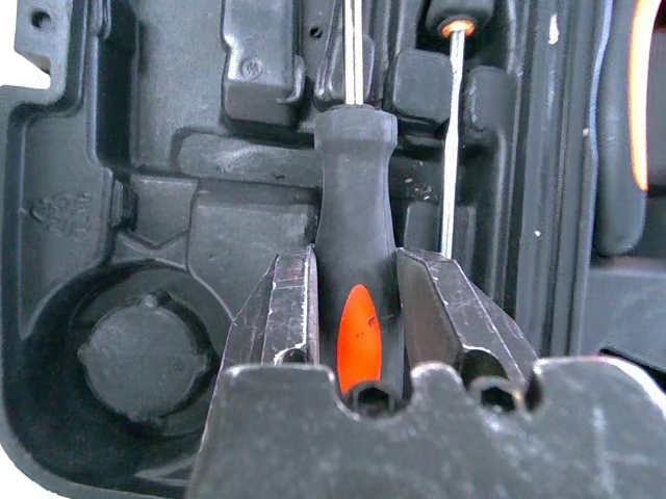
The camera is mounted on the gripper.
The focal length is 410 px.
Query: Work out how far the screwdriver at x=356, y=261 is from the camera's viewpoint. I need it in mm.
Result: 92 millimetres
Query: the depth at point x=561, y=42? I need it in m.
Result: 0.106 metres
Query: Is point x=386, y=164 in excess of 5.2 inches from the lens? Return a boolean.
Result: False
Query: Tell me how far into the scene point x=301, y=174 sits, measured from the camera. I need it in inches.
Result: 4.6 inches
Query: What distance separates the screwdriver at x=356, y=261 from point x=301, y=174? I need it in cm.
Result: 3.7 centimetres
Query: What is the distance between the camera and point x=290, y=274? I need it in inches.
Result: 3.2 inches
